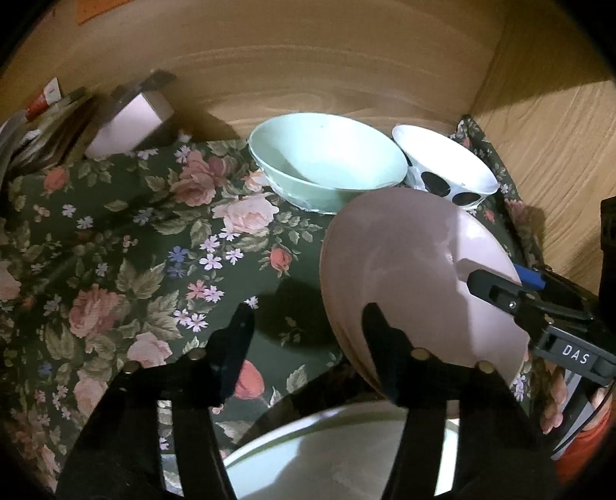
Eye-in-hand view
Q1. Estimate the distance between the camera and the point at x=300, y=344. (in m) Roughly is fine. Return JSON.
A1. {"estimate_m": 0.14}

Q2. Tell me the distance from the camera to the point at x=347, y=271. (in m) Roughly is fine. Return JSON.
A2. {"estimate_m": 0.13}

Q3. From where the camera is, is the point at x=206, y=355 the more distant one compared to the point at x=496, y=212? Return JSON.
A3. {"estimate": false}

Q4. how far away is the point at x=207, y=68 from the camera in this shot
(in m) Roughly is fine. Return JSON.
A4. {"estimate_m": 0.16}

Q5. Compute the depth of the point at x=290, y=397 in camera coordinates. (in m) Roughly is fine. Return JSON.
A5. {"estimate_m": 0.12}

